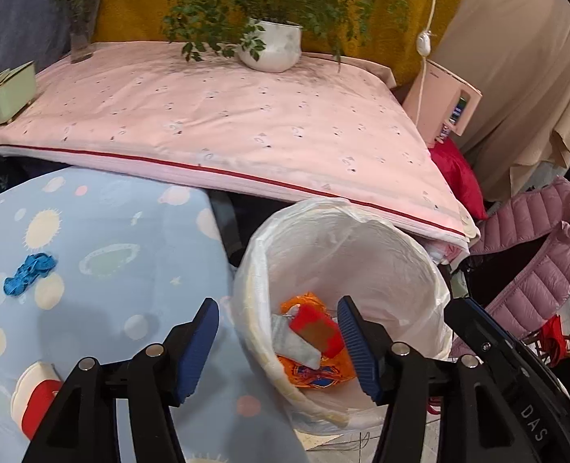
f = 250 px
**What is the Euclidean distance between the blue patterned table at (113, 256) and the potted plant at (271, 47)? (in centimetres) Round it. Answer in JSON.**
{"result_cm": 53}

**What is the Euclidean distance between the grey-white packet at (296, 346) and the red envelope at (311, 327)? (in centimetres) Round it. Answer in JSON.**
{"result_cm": 4}

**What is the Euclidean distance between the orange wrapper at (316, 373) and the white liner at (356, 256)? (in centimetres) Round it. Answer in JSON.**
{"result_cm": 19}

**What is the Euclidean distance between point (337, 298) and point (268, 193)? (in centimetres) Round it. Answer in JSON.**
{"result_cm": 23}

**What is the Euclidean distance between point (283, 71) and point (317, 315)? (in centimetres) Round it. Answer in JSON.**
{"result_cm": 57}

